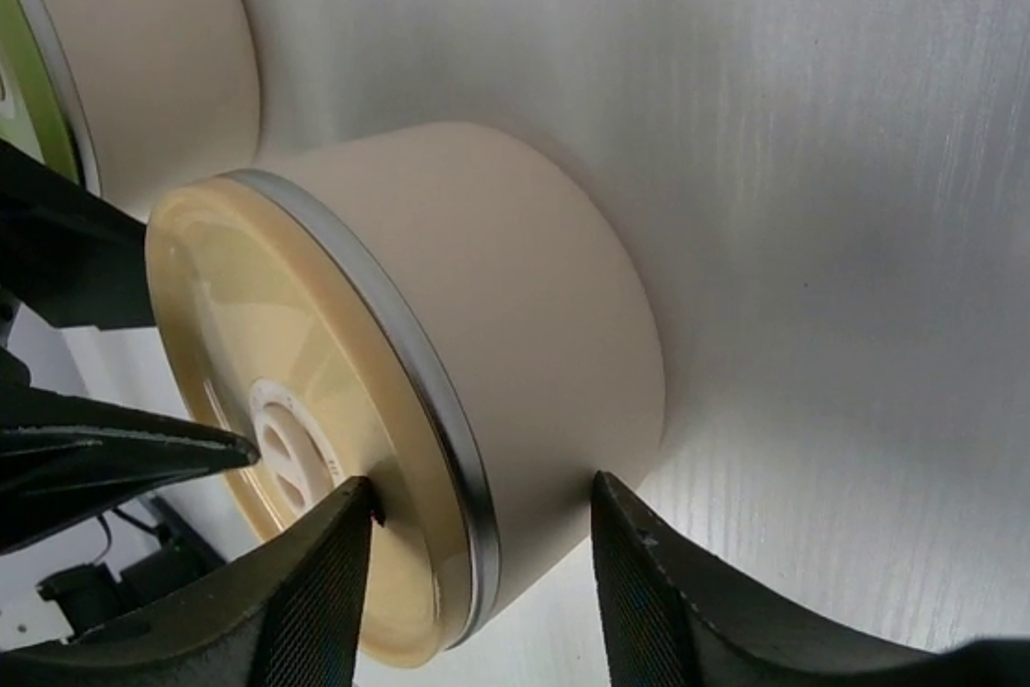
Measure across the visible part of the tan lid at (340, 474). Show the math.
Physical size ≈ 10.6 cm
Edge pixels: (191, 186), (433, 653)
Apparent size = √((433 - 191)² + (653 - 186)²) = 526 px
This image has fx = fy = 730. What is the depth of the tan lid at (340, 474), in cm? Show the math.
Distance = focal length × physical size / apparent size = 730 × 10.6 / 526 = 14.7 cm
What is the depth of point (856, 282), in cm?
12.4
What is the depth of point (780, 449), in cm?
15.0
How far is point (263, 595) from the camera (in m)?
0.085
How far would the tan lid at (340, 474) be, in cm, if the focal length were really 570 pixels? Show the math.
Distance = focal length × physical size / apparent size = 570 × 10.6 / 526 = 11.5 cm
